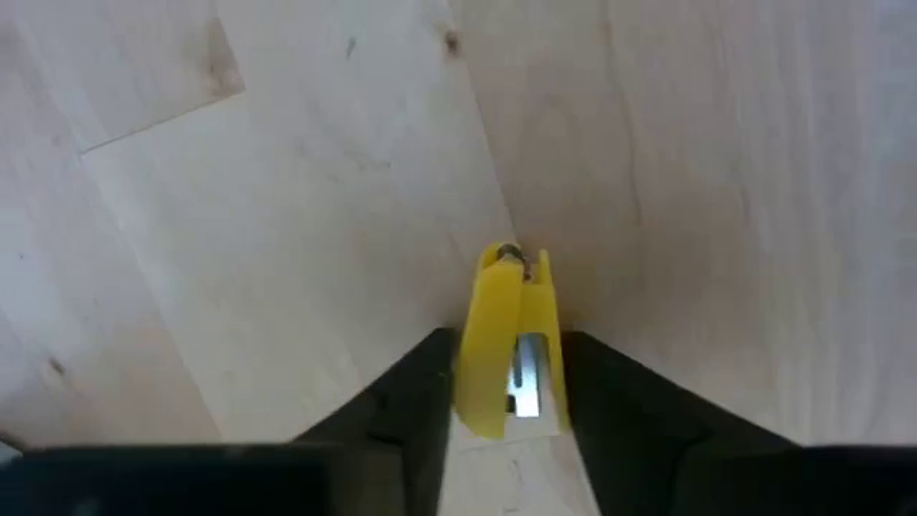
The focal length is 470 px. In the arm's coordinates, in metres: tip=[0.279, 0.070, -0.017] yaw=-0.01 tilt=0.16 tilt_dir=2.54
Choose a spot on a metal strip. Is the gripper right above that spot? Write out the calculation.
Metal strip: pixel (527, 379)
Going straight down, the gripper lands at: (505, 344)
Gap right in the image ≈ 0.006 m
Gap up in the image ≈ 0.001 m
Image right, in the arm's axes = (cos(yaw), sin(yaw)) = (cos(-0.01), sin(-0.01)) = (1.000, -0.010)
Image up, in the arm's axes = (-sin(yaw), cos(yaw)) = (0.010, 1.000)
Move = gap right × image right + gap up × image up = 0.006 × (1.000, -0.010) + 0.001 × (0.010, 1.000) = (0.006, 0.001) m
New position = tip + move = (0.279, 0.070) + (0.006, 0.001) = (0.285, 0.071) m
Distance to move = √(0.006² + 0.001²) = 0.006 m
Lined up (within 0.02 m)? 0.006 < 0.02, so yes
